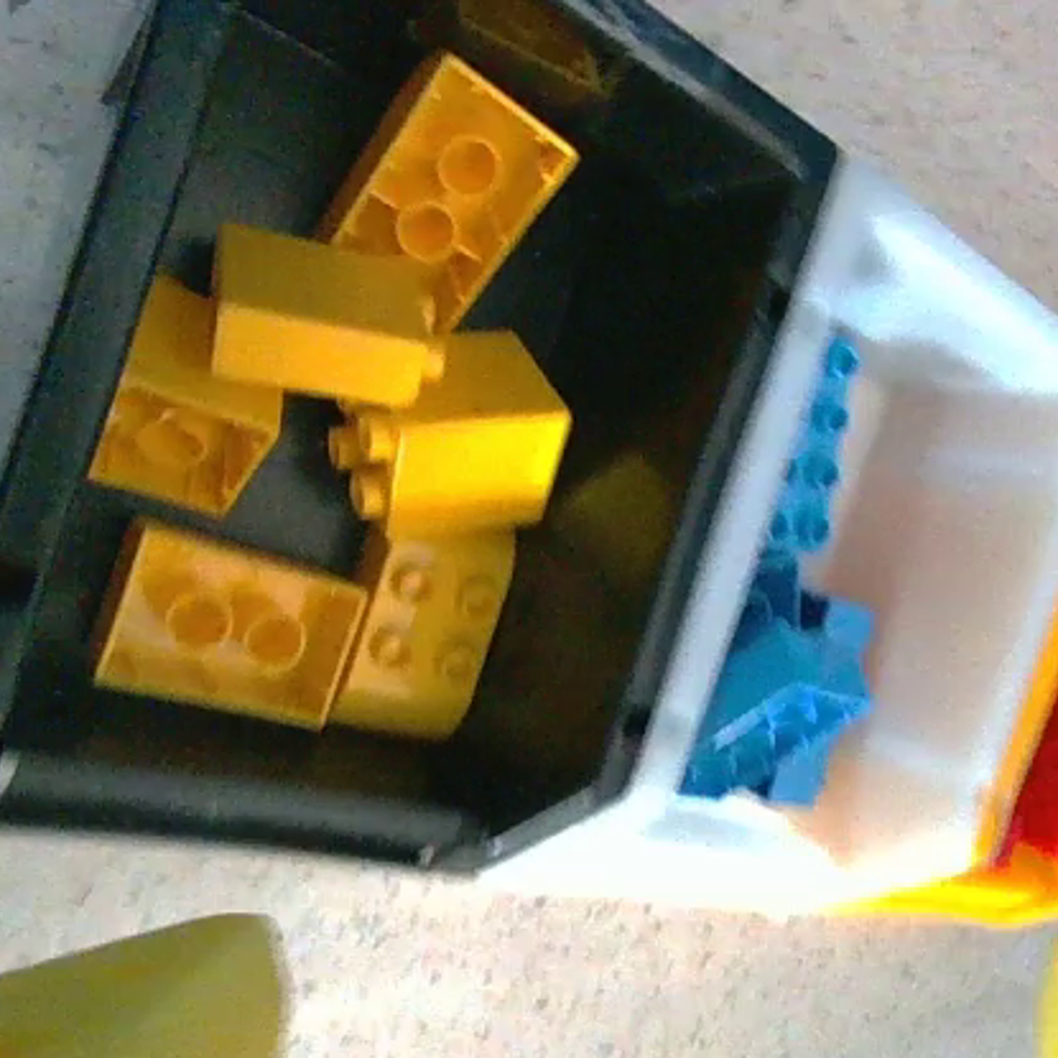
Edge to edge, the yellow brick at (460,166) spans 3.5 cm.
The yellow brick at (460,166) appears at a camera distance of 20.3 cm.
